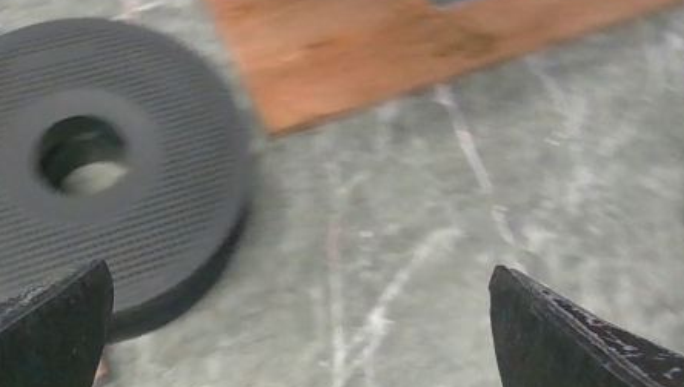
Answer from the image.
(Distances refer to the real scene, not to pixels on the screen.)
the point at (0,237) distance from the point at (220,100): 151 mm
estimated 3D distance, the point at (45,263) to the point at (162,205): 70 mm
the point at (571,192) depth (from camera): 510 mm
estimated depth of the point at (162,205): 381 mm
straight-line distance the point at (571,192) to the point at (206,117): 281 mm
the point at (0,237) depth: 359 mm
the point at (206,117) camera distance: 411 mm
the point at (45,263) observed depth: 356 mm
